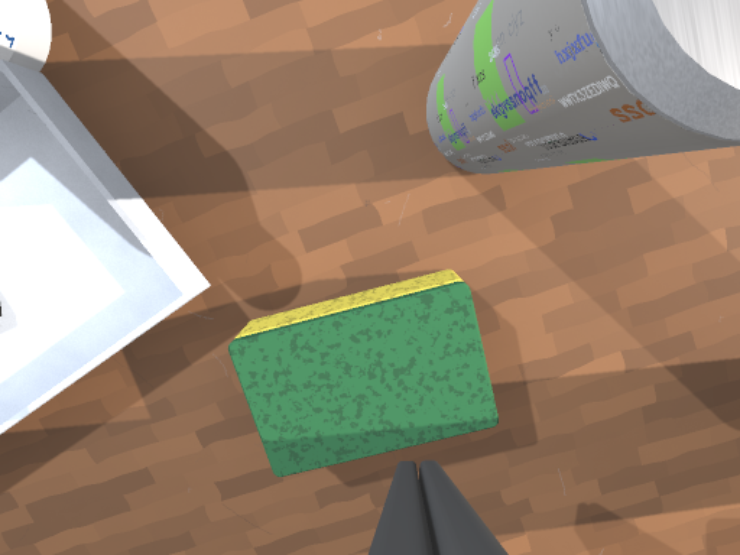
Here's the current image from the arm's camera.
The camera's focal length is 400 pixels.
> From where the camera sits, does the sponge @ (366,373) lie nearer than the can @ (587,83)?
no
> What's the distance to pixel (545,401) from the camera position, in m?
0.202 m
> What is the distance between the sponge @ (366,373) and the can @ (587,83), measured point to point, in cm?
13.2 cm
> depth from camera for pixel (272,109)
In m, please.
0.172 m
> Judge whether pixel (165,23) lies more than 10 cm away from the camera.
yes
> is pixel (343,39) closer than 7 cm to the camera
no
